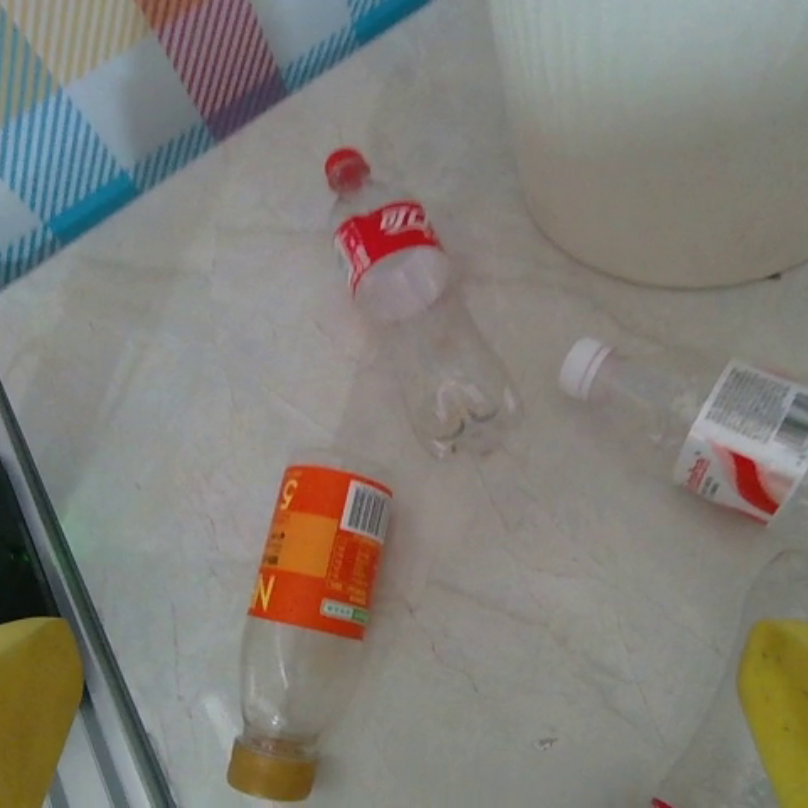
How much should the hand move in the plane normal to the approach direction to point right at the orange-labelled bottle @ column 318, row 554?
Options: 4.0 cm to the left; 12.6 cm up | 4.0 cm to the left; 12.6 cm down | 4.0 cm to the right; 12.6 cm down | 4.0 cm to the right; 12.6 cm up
4.0 cm to the left; 12.6 cm down
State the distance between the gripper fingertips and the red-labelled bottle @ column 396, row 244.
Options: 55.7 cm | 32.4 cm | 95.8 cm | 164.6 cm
32.4 cm
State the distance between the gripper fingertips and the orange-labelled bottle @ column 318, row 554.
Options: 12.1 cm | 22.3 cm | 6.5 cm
22.3 cm
